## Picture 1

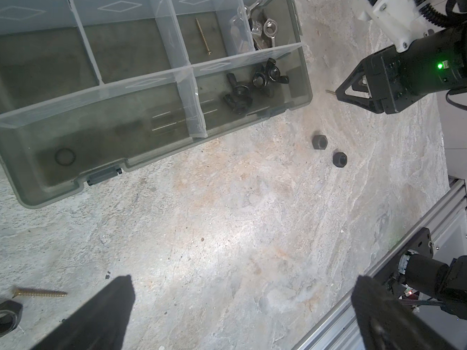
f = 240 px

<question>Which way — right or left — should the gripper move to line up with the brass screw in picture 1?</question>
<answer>Left.</answer>
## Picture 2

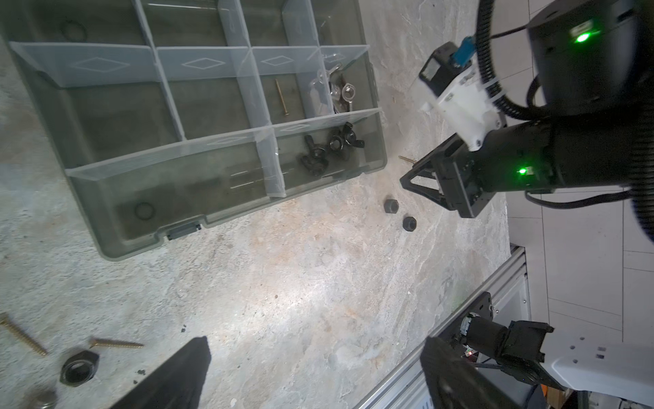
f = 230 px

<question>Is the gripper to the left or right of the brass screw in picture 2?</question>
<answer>Right.</answer>
